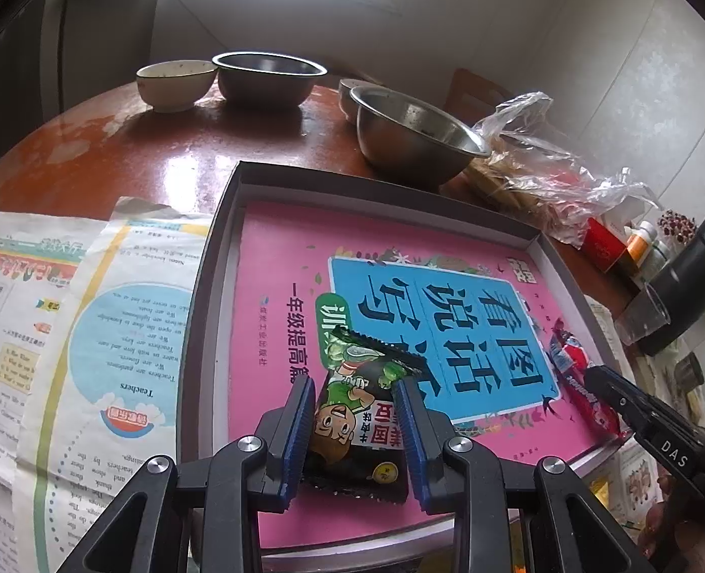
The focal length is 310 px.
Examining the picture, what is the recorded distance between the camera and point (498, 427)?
0.514 ft

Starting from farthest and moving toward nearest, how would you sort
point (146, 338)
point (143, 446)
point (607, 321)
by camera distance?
point (607, 321)
point (146, 338)
point (143, 446)

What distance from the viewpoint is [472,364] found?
0.595 feet

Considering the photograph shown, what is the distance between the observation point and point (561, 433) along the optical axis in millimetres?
166

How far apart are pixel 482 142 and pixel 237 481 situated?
1.302 ft

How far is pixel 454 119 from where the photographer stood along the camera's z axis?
36.5 centimetres

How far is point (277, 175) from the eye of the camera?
209 millimetres

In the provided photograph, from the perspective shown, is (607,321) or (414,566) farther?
(607,321)

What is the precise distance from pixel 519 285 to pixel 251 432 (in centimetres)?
25.1

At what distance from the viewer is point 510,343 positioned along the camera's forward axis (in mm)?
206

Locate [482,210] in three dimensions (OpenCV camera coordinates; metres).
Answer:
(0.120, -0.072, 0.265)

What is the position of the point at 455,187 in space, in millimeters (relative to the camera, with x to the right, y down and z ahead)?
(133, -129, 375)

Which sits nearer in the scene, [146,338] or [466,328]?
[146,338]

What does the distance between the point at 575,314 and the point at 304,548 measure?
28.9 centimetres

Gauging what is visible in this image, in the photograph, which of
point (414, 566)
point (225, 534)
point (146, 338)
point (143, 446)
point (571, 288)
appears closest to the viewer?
point (225, 534)

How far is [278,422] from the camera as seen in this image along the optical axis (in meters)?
0.086

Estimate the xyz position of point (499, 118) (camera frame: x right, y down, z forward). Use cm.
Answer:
(16.6, -19.5, 29.1)

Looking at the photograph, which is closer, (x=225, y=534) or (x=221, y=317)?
(x=225, y=534)

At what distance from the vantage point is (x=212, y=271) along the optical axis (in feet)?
0.478

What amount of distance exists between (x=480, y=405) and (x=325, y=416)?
10.1 centimetres

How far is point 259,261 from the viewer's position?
18.1 cm

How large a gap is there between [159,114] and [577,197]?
0.523 metres

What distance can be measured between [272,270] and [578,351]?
0.225 m
